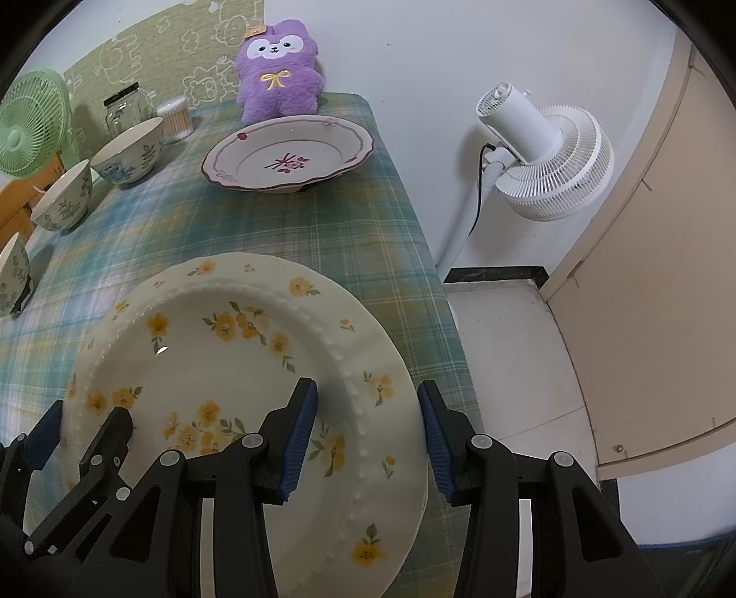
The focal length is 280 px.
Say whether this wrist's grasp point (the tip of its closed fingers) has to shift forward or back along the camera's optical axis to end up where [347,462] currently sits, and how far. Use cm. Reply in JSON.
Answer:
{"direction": "back", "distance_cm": 2.9}

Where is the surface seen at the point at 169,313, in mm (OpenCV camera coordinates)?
(-112, -1, 134)

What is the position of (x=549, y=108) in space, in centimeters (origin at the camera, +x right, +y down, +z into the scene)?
(39.3, -44.4, 38.7)

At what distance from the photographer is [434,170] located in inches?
25.12

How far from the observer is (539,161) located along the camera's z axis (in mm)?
395

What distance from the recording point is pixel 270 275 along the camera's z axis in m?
0.140

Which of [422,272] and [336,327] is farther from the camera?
[422,272]

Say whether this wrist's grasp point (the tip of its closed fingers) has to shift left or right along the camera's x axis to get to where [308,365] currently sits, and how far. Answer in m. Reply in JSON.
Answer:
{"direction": "left", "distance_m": 0.028}

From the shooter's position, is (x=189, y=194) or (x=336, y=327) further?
(x=189, y=194)

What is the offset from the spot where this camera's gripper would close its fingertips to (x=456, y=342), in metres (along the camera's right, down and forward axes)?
(0.057, -0.019, 0.046)

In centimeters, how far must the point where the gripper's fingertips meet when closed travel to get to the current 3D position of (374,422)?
2.7

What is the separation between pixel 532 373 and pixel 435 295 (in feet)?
3.219

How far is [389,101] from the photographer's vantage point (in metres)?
0.463

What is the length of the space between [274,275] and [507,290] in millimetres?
1181

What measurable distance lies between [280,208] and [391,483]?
22.8 centimetres

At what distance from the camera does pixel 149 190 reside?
0.845 ft

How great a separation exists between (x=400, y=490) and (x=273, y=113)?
0.465 m

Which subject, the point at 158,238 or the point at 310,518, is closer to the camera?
the point at 310,518

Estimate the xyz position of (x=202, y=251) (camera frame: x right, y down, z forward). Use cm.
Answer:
(-13.7, -5.3, 20.4)

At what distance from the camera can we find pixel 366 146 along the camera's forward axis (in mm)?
242

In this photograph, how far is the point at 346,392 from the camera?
0.362ft

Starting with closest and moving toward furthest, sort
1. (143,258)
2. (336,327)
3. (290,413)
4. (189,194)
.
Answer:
(290,413) → (336,327) → (143,258) → (189,194)

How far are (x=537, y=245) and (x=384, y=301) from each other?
103.9 centimetres

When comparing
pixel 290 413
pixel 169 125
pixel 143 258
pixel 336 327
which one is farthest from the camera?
pixel 169 125

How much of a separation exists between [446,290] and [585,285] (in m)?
0.580

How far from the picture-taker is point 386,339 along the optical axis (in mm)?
123

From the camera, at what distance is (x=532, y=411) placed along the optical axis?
866mm
